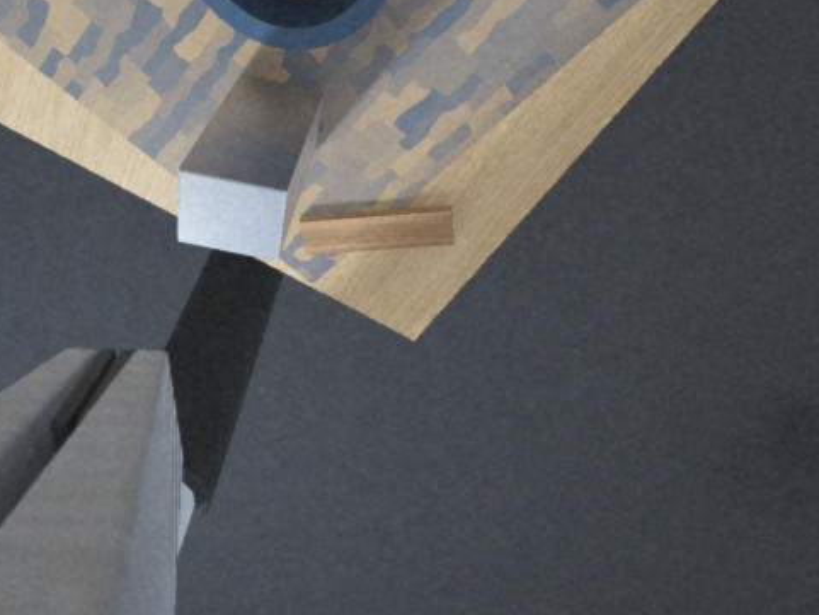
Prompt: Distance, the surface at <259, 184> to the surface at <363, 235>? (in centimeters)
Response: 13.8

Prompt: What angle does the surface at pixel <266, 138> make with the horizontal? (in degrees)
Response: 90

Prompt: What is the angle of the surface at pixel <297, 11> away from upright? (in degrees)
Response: 0

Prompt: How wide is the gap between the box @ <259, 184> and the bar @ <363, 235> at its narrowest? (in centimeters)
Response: 4.1

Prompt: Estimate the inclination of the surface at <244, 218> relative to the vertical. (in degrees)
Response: 90

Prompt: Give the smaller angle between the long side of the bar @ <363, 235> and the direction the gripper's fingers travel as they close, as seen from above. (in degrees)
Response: 9

